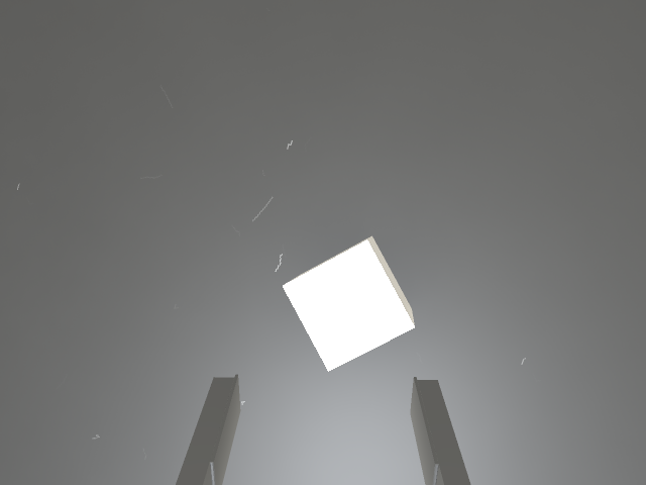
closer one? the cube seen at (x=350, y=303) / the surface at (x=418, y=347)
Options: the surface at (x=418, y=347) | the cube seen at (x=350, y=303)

the cube seen at (x=350, y=303)

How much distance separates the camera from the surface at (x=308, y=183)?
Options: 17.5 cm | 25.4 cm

25.4 cm

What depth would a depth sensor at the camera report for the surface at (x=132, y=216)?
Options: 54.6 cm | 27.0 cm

27.0 cm

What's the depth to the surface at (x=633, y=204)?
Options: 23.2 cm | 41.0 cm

23.2 cm

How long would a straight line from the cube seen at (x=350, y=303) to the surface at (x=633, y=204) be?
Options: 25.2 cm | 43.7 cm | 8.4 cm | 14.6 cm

14.6 cm

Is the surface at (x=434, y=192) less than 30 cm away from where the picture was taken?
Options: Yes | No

Yes

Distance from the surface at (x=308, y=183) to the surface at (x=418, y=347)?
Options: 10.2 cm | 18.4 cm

10.2 cm

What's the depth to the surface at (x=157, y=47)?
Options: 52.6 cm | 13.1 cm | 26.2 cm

26.2 cm

